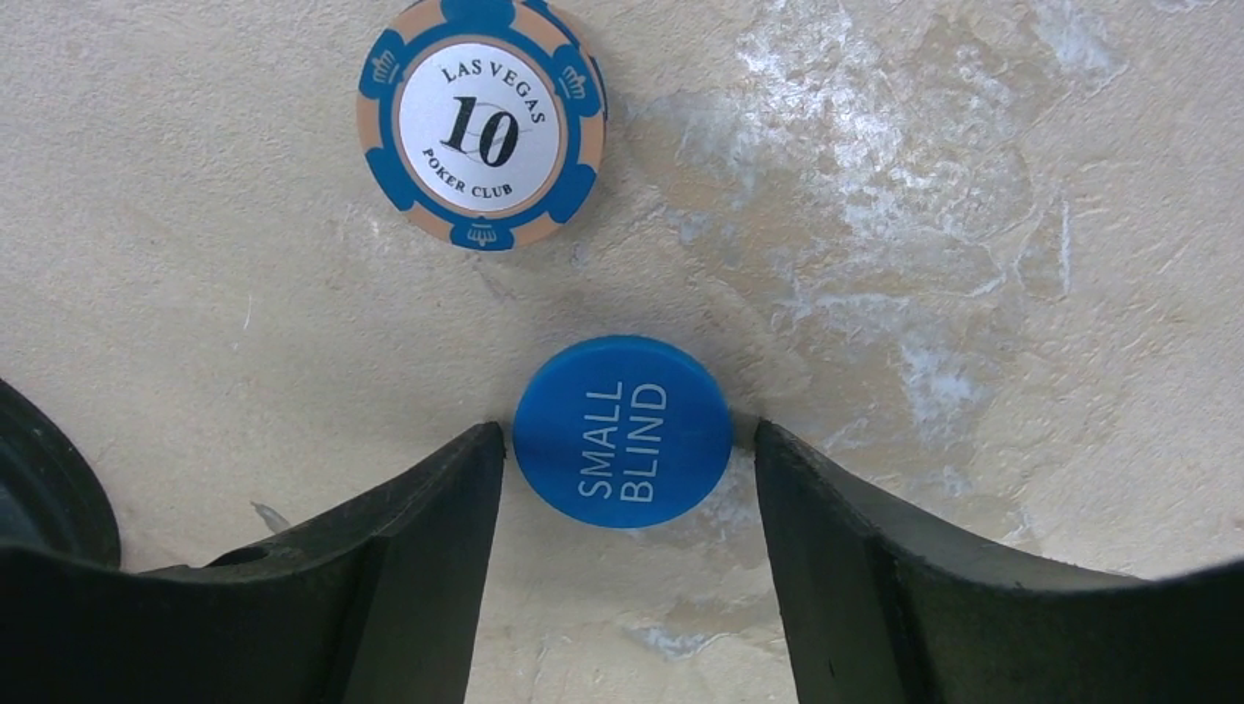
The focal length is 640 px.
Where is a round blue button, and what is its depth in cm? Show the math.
Pixel: (624, 431)
Opposite edges: (514, 431), (731, 431)
Span in the image = 731 - 514 = 217 px
Actual span ≈ 4.9 cm
Depth = focal length * actual span / span in the image = 640 * 4.9 / 217 = 14.5 cm
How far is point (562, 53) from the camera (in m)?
0.097
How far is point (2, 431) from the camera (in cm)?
14.3
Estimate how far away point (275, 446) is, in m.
0.154
